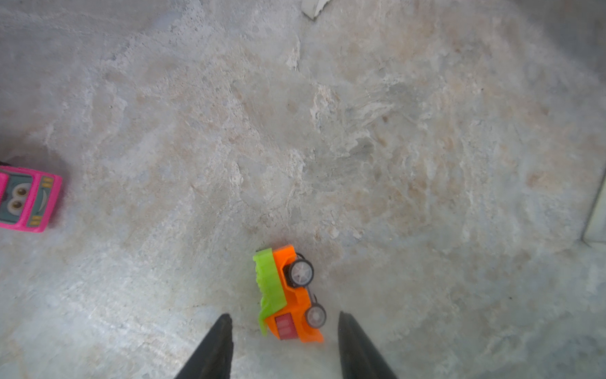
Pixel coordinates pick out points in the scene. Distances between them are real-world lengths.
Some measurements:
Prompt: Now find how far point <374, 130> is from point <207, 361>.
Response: approx. 6.4 in

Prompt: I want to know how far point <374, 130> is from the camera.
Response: approx. 6.9 in

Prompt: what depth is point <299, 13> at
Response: approx. 6.9 in

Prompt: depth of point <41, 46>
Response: approx. 5.1 in

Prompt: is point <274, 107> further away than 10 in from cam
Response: no

